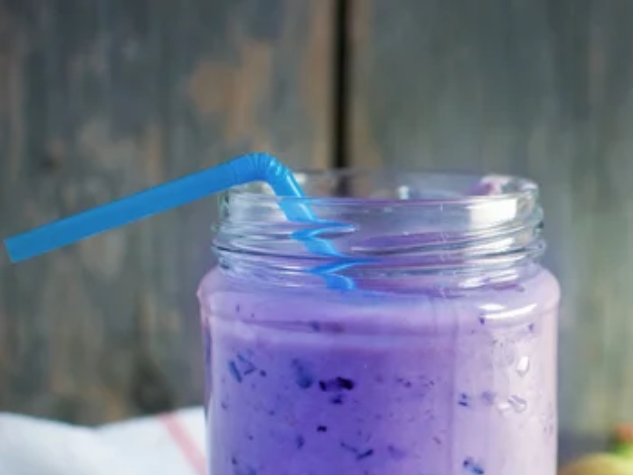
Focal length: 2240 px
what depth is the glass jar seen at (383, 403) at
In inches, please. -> 19.6 inches.
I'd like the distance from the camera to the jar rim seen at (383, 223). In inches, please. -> 20.4 inches.
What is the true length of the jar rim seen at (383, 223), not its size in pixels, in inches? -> 2.9 inches.
